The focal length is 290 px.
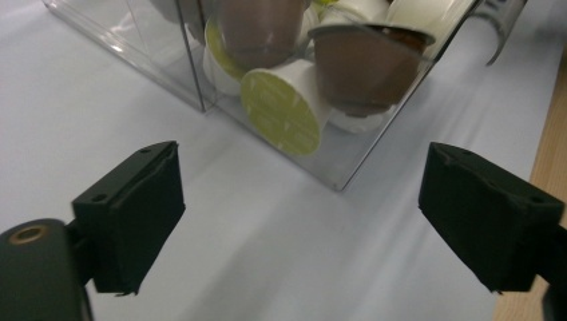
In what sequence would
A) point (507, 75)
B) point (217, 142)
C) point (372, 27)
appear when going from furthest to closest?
point (507, 75), point (217, 142), point (372, 27)

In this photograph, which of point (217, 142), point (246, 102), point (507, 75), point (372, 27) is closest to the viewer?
point (372, 27)

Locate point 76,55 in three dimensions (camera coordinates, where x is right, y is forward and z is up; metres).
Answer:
(-0.158, 0.220, 0.081)

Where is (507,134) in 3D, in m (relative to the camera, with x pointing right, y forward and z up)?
(0.158, 0.203, 0.019)

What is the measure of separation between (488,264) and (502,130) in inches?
6.92

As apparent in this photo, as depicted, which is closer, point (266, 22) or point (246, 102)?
point (266, 22)

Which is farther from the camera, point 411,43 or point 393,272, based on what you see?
point 393,272

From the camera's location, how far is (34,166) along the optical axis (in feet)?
0.551

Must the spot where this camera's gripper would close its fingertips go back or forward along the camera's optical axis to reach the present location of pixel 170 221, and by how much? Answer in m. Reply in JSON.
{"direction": "back", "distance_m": 0.020}

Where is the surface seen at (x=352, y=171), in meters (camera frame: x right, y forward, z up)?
(0.042, 0.179, -0.007)

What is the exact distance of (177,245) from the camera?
14.9cm

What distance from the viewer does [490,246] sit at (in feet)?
0.236

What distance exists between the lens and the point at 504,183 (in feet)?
0.234

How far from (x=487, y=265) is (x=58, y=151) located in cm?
21.6

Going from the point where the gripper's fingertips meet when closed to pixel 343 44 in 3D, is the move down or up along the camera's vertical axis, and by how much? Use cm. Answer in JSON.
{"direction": "up", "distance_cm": 4.7}

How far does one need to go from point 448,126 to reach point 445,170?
13.8 cm

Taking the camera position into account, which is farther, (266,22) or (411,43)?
(266,22)

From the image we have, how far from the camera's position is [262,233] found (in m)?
0.155

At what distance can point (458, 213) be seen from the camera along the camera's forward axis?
0.083 meters

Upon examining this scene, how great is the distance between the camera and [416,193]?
0.569 feet

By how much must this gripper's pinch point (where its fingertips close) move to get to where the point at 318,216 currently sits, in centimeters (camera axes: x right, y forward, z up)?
(1.0, 5.0, -2.9)

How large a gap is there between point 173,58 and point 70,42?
0.088 m

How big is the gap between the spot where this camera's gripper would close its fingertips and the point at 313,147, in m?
0.042

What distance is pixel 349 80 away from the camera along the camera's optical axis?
0.120 meters

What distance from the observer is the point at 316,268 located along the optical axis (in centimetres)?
14.7

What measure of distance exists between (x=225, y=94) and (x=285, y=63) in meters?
0.059

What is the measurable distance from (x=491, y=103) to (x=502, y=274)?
0.197 meters
